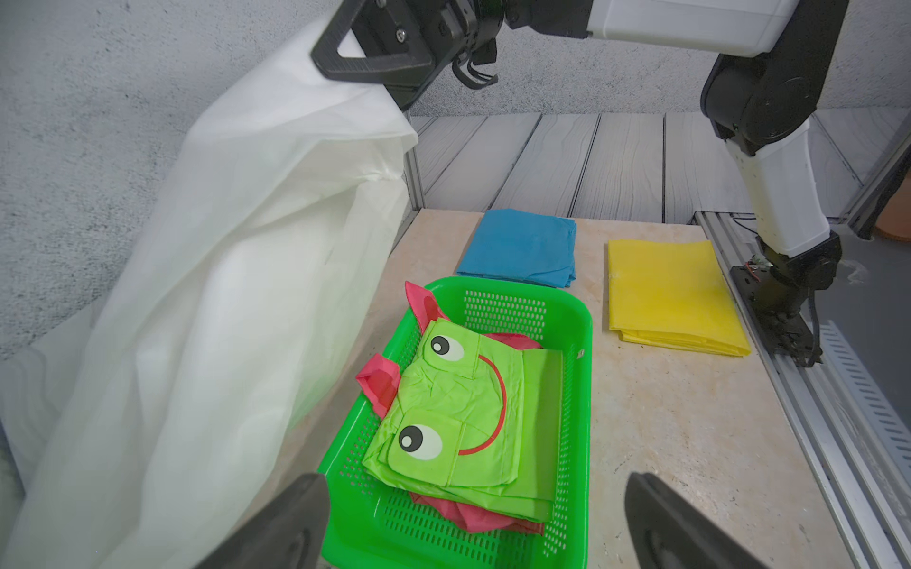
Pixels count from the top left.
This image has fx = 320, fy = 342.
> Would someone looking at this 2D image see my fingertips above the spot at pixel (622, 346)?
no
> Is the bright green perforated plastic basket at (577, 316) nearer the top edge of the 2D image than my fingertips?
yes
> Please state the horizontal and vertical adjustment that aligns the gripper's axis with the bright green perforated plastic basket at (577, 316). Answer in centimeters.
15.3 centimetres right / 12.7 centimetres down
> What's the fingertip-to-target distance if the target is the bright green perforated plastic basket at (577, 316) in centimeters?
37.9 centimetres
